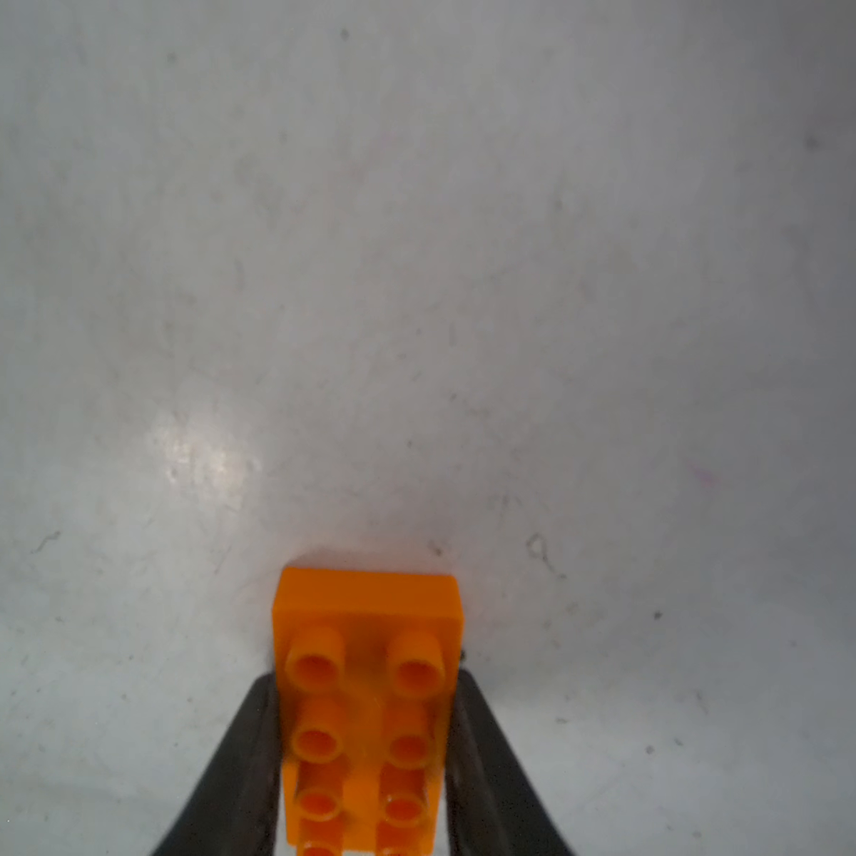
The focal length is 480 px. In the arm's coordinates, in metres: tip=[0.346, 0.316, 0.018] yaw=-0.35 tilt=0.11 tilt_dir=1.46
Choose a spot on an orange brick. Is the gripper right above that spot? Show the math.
Orange brick: at (368, 631)
Spot straight below the gripper: (370, 702)
Offset right in the picture: about 0.000 m
Offset up in the picture: about 0.023 m
Picture right, in the arm's axes = (cos(yaw), sin(yaw)) = (cos(-0.35), sin(-0.35)) = (0.939, -0.343)
Picture up, in the arm's axes = (-sin(yaw), cos(yaw)) = (0.343, 0.939)
Move = offset right * picture right + offset up * picture up = 0.000 * (0.939, -0.343) + 0.023 * (0.343, 0.939) = (0.008, 0.022) m
Goal = tip + move = (0.346, 0.316) + (0.008, 0.022) = (0.354, 0.338) m
Length of the move = sqrt(0.008^2 + 0.022^2) = 0.023 m
Lined up (within 0.02 m)? 0.023 >= 0.02, so no
